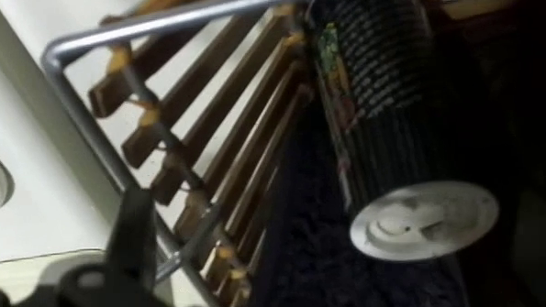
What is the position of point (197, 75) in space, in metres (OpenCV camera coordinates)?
(-0.021, -0.021, 0.182)

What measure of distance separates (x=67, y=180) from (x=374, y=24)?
0.586ft

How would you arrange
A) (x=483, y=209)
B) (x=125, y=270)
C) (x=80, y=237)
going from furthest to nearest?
(x=80, y=237) > (x=483, y=209) > (x=125, y=270)

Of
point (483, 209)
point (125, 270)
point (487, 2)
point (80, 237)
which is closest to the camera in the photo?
point (125, 270)

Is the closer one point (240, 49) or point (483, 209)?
point (483, 209)

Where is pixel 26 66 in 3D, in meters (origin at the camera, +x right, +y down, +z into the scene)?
(-0.100, -0.035, 0.264)

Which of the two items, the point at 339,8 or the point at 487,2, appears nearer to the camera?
the point at 339,8

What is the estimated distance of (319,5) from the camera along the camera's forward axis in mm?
220

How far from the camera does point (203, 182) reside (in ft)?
0.62

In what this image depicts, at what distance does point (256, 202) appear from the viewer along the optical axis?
0.745ft

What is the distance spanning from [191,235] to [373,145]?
5.8cm

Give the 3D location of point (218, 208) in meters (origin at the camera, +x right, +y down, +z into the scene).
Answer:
(-0.016, 0.016, 0.201)

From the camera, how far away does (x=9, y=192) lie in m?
0.33

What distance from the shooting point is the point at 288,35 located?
0.757 feet

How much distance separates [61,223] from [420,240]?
0.725ft

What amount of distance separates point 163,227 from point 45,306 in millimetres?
65

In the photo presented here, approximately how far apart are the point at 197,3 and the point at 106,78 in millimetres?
29

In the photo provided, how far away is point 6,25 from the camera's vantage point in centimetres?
24.3

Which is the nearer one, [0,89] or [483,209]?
[483,209]

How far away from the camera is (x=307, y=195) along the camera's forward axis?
0.23 m

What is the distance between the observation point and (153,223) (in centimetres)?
14.2

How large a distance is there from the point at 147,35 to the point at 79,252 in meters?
0.28

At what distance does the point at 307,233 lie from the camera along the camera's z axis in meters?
0.22
